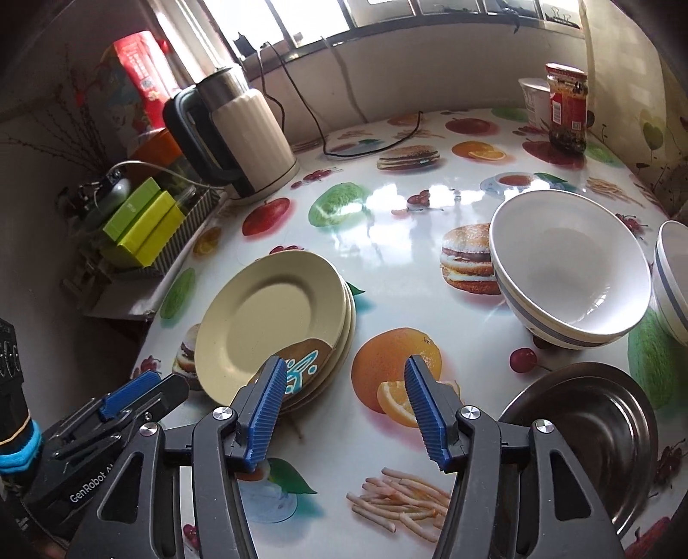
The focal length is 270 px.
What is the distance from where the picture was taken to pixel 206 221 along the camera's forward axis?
491 mm

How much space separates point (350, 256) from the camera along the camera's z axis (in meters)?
0.258

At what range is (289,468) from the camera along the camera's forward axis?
0.157 metres

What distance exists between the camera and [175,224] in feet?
1.496

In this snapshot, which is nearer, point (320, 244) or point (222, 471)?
point (222, 471)

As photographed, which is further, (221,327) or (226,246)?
(226,246)

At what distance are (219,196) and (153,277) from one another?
0.754 feet

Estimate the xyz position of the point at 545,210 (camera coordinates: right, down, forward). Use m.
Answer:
(0.134, -0.054, 0.131)

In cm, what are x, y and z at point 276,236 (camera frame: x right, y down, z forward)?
(-8.6, -7.0, 32.6)

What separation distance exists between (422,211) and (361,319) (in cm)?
13.7

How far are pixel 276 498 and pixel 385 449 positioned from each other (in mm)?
91

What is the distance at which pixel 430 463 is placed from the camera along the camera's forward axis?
13.1 centimetres

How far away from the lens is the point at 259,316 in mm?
222

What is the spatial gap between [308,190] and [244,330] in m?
0.243

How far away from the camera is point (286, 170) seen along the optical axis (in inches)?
16.13

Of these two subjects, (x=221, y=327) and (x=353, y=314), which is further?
(x=221, y=327)

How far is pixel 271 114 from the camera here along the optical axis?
14.39 inches
